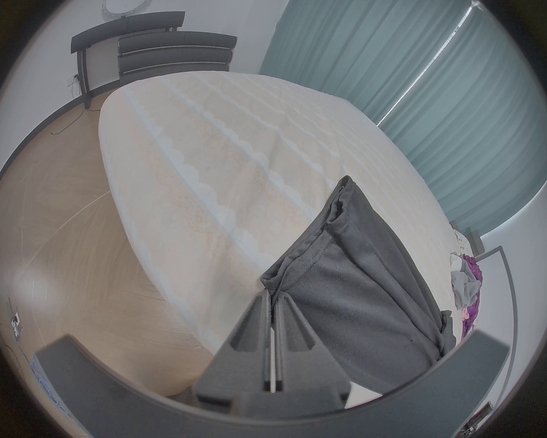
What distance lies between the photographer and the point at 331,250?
0.465 feet

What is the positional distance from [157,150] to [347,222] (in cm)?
22.5

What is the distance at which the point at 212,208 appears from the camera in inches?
4.82

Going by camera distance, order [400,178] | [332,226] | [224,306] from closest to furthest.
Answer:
1. [224,306]
2. [332,226]
3. [400,178]

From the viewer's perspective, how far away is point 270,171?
0.552 ft

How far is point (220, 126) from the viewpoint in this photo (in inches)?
6.89

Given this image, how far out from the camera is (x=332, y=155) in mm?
248

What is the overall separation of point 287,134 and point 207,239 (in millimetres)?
207

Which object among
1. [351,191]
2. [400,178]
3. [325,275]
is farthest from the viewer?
[400,178]

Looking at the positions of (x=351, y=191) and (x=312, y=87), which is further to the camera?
(x=312, y=87)

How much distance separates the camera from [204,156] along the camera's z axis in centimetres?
14.3

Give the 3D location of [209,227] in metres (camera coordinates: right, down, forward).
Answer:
(-0.052, 0.007, 0.115)

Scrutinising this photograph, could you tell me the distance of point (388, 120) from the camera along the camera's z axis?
100.0cm

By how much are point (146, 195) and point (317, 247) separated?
0.547 feet

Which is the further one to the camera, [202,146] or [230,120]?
[230,120]

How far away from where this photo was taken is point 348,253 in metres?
0.146

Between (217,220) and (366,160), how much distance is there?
38.0 cm

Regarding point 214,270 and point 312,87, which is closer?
point 214,270

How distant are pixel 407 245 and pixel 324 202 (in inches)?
8.79

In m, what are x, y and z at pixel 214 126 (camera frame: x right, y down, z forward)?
(-0.078, -0.124, 0.171)

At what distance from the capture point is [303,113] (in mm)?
315

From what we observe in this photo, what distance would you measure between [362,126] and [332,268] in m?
0.749

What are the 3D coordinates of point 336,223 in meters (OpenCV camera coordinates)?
(0.066, 0.005, 0.148)
